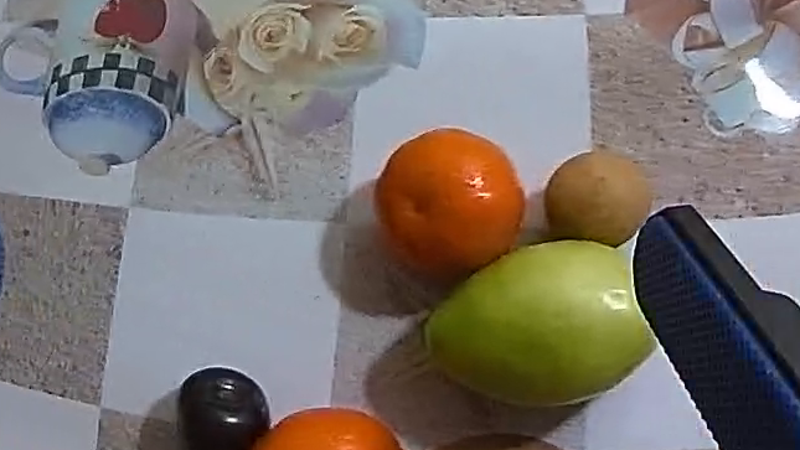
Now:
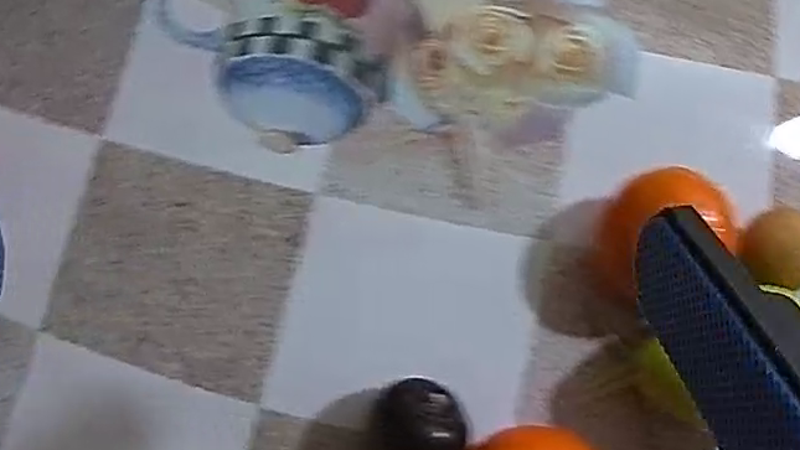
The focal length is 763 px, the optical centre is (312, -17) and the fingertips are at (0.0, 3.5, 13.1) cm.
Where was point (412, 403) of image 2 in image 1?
[205, 391]
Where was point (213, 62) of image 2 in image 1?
[42, 104]
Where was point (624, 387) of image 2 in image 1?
[439, 364]
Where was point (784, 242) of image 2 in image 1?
[578, 189]
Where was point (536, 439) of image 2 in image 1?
[317, 420]
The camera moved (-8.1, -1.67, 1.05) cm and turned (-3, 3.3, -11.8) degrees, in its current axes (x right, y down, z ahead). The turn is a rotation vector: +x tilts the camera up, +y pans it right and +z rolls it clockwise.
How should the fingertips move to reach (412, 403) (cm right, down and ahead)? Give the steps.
Same point in image 1: (205, 391)
Lens distortion: too large to triangulate
Estimated depth ≈ 16.2 cm
Right of the camera ≈ 2.4 cm
Down from the camera ≈ 10.1 cm
Offset = (right, down, depth) - fingertips = (2.4, 10.1, 16.2) - (0.0, 3.5, 13.1) = (2.4, 6.6, 3.1) cm
Between the fingers? no
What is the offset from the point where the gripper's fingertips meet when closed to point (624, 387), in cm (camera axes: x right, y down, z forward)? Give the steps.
Same point in image 1: (439, 364)
Lens distortion: too large to triangulate
Estimated depth ≈ 17.4 cm
Right of the camera ≈ 8.5 cm
Down from the camera ≈ 11.0 cm
Offset = (right, down, depth) - fingertips = (8.5, 11.0, 17.4) - (0.0, 3.5, 13.1) = (8.5, 7.5, 4.3) cm
Between the fingers? no
